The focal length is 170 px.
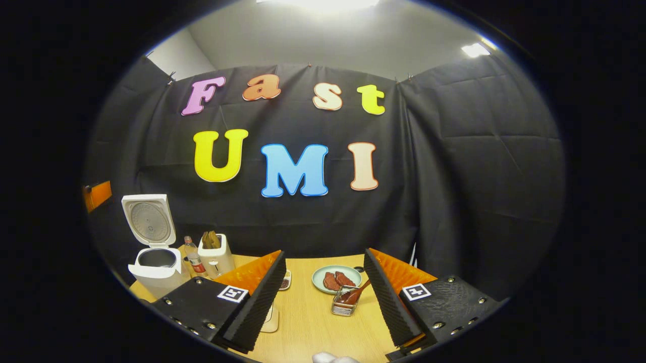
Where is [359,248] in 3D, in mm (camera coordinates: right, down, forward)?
(218, 447, 920)

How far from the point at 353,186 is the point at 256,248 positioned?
2.208 ft

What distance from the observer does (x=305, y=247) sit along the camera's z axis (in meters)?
0.853

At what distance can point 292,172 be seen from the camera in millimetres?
823

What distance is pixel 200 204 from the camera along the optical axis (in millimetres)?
685

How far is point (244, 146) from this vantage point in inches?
29.43

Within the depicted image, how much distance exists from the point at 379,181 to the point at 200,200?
1033 mm

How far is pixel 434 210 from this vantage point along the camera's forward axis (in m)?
0.737

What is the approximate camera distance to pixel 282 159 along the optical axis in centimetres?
80.7

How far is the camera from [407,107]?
3.013 feet

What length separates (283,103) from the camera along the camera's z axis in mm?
789

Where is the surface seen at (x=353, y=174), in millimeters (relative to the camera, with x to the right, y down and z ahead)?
(160, -71, 896)

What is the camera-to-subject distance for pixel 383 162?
0.928 meters

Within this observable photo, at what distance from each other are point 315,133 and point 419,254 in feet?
3.329

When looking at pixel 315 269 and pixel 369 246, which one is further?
pixel 369 246

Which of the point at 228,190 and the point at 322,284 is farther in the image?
the point at 228,190

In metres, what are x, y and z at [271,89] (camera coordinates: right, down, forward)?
(-0.315, -0.641, 0.765)

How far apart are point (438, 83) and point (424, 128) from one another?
40.6 centimetres

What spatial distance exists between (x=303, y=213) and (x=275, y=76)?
967 millimetres

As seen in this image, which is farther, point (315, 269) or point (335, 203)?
point (335, 203)

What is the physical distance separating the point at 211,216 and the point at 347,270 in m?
0.758
